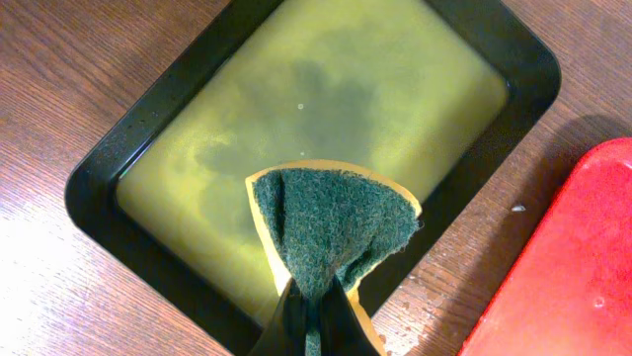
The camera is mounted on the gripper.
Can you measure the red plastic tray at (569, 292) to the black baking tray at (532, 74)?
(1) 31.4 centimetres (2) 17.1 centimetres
(2) 17.1 centimetres
